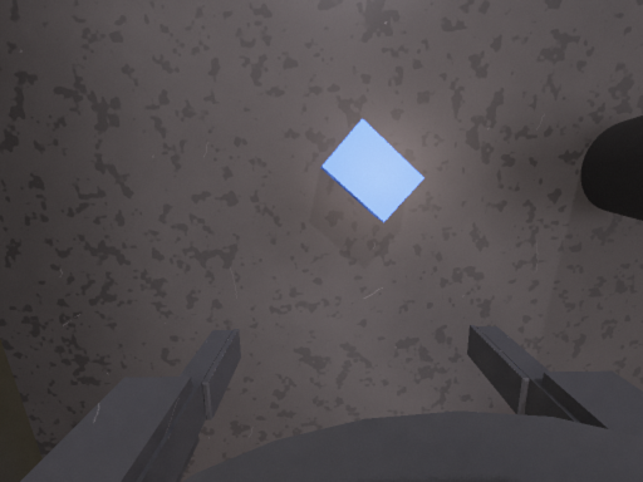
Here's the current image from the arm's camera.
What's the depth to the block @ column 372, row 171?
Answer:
The depth is 18 cm.
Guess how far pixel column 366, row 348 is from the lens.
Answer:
Pixel column 366, row 348 sits about 23 cm away.
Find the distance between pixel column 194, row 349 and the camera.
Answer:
That's 23 cm.
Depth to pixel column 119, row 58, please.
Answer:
Roughly 19 cm.
